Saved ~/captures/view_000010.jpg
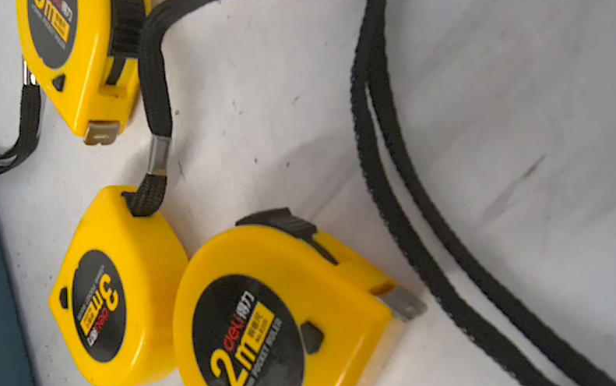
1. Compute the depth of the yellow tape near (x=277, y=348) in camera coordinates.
0.122 m.
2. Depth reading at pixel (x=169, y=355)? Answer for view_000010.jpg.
0.158 m.
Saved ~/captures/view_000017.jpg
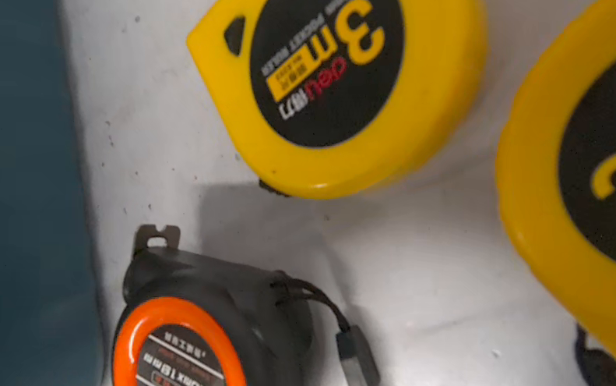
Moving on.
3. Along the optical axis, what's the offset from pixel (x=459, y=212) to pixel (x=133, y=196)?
0.046 m.
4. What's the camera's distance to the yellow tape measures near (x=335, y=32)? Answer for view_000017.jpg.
0.110 m.
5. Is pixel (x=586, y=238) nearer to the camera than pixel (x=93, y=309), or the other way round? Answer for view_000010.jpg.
Pixel (x=586, y=238).
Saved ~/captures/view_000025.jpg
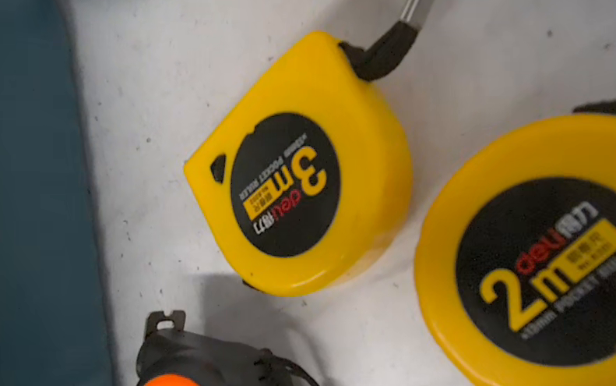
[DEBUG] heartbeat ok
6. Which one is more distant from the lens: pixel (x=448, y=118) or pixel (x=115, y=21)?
Pixel (x=115, y=21).
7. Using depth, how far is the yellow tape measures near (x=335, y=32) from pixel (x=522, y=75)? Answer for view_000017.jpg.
0.041 m.
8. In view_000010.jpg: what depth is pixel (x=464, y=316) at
0.112 m.
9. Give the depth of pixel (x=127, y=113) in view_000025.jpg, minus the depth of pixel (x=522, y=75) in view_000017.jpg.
0.082 m.
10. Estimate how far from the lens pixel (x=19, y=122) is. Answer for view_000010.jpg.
0.219 m.
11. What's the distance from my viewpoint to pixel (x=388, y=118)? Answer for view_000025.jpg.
0.137 m.
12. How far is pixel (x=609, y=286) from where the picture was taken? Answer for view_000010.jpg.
0.108 m.
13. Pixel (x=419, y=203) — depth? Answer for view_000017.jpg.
0.132 m.
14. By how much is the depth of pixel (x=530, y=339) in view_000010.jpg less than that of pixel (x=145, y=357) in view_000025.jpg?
0.048 m.
